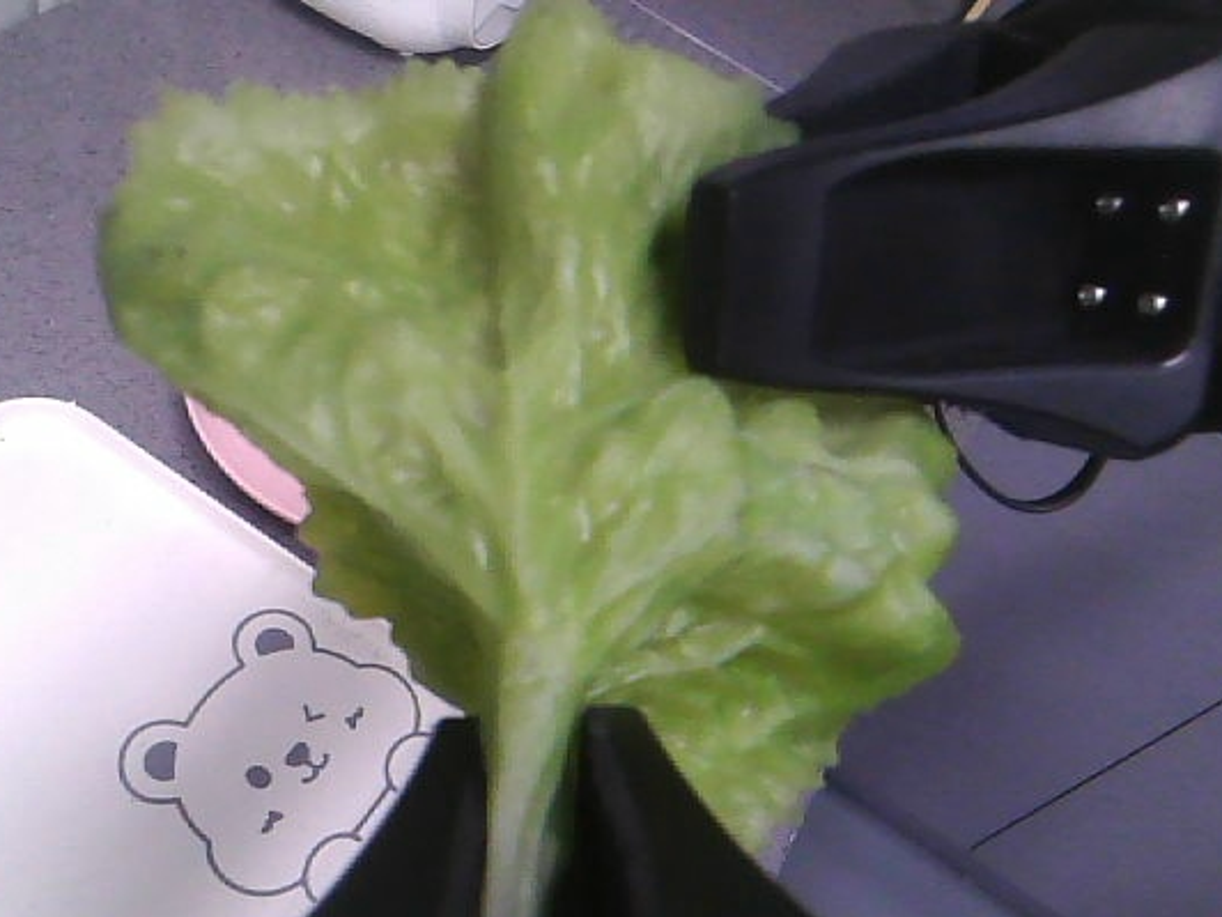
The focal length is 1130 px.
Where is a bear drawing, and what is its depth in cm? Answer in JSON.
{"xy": [304, 741], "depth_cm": 48.3}
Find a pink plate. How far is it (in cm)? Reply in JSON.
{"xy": [276, 499], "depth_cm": 53.1}
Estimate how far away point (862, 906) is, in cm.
143.9
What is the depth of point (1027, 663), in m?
1.196
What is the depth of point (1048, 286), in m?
0.155
